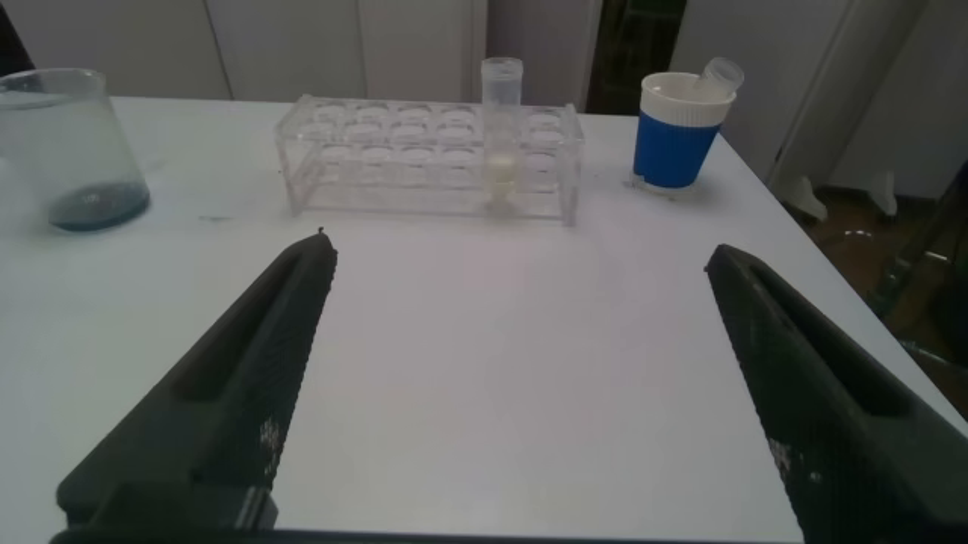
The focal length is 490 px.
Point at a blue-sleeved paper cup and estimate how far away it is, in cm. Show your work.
Location: (681, 114)
Endpoints: (675, 191), (690, 74)
Size in the image = √((690 - 675)² + (191 - 74)²) = 118 px
Real size ≈ 10.6 cm
Depth = focal length · real size / size in the image = 490 · 10.6 / 118 = 44.0 cm
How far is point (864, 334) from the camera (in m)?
0.33
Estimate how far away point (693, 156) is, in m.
0.43
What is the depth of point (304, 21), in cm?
126.3
